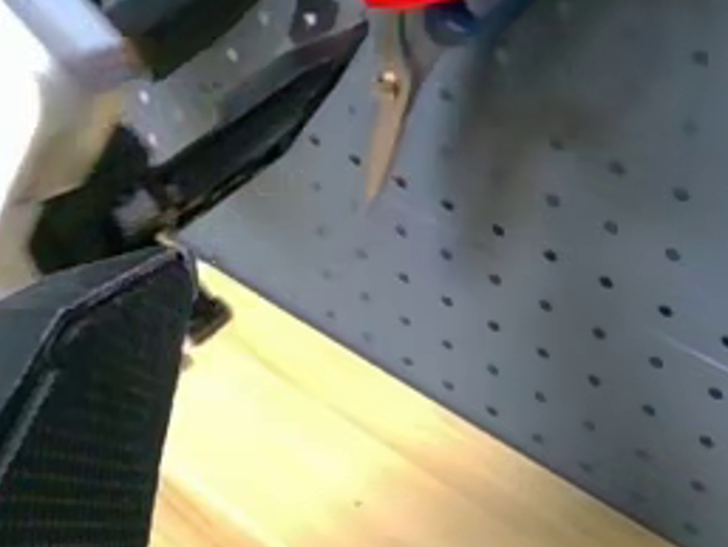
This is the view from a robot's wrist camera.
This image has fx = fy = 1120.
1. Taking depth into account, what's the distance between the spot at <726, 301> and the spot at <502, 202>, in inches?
approximately 3.8 in
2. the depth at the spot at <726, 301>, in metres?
approximately 0.377 m
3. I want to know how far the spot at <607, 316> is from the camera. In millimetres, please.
approximately 427 mm
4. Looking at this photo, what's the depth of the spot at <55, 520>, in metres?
approximately 0.075 m
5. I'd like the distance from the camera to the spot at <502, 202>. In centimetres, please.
approximately 43.3 cm
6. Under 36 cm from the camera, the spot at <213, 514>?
no
